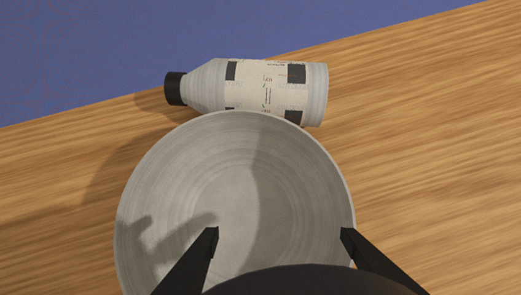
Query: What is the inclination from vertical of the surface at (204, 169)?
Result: 40°.
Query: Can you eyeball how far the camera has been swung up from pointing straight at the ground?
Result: 18°.
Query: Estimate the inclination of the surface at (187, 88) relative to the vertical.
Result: 50°.
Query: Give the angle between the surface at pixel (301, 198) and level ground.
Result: 49°.
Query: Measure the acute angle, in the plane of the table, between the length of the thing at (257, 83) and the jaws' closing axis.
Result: 3°.
